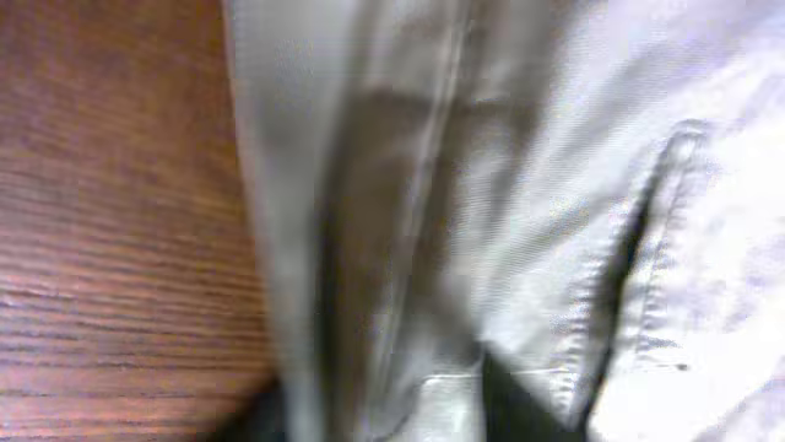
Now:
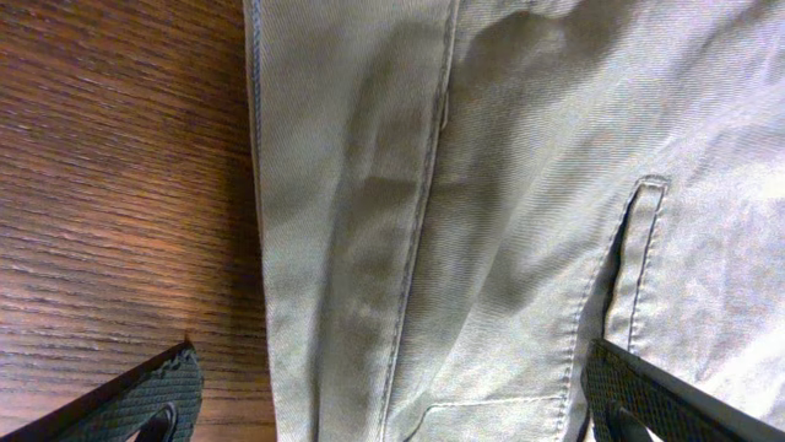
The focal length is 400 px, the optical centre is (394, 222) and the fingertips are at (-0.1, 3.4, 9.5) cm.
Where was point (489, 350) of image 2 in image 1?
[497, 315]
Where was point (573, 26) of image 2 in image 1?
out of view
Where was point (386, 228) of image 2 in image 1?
[395, 159]
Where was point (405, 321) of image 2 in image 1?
[414, 278]
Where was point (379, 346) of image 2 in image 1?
[382, 309]
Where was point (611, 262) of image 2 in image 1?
[634, 221]
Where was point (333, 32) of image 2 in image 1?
out of view
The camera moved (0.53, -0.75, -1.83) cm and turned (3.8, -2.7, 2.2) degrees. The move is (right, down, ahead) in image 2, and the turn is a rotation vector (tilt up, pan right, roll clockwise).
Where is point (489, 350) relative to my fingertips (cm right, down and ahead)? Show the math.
Same point in image 1: (497, 315)
Lens distortion: small
Without the rotation = (497, 315) rotated by (-3.8, 2.7, -2.2) degrees = (524, 340)
Disparity in x = 524 - 489 = 35 px
Pixels from centre = 524 - 394 = 130 px
Depth = (focal length * move right - pixels from centre * move ahead) / disparity = (400 * 0.53 - 130 * (-1.83)) / 35 = (212 - (-237.9)) / 35 = 449.9 / 35 = 12.9 cm
Right of the camera = (x - centre x) * depth / focal length = (489 - 394) * 12.9 / 400 = 3.1 cm
Down from the camera = (y - centre y) * depth / focal length = (350 - 222) * 12.9 / 400 = 4.1 cm
Offset = (right, down, depth) - fingertips = (3.1, 4.1, 12.9) - (-0.1, 3.4, 9.5) = (3.2, 0.7, 3.4) cm
Between the fingers? no
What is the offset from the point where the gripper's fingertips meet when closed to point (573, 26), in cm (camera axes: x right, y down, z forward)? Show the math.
Same point in image 1: out of view, so can't triangulate
Depth: about 10.7 cm
Right of the camera = (x - centre x) * depth / focal length = (573 - 394) * 10.7 / 400 = 4.8 cm
Down from the camera = (y - centre y) * depth / focal length = (26 - 222) * 10.7 / 400 = -5.2 cm
Offset = (right, down, depth) - fingertips = (4.8, -5.2, 10.7) - (-0.1, 3.4, 9.5) = (4.9, -8.6, 1.2) cm
Between the fingers? no
